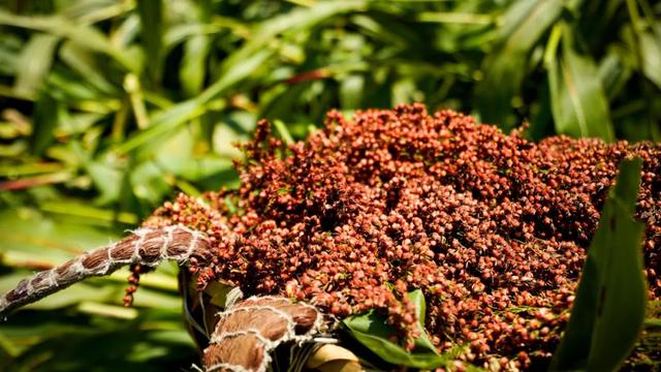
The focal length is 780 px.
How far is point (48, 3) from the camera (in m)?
1.376
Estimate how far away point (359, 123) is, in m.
0.760
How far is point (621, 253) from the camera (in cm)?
55.9
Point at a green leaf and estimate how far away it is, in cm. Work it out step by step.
Location: (576, 90)
Opposite edges: (556, 26), (591, 136)
Apparent span = √((591 - 556)² + (136 - 26)²) = 115 px
Physical span ≈ 15.3 cm
Distance = focal length × physical span / apparent span = 780 × 15.3 / 115 = 103.8 cm
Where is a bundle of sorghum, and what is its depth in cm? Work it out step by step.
Location: (423, 224)
Opposite edges: (155, 216), (659, 233)
Apparent span = √((659 - 155)² + (233 - 216)²) = 504 px
Physical span ≈ 43.8 cm
Distance = focal length × physical span / apparent span = 780 × 43.8 / 504 = 67.8 cm
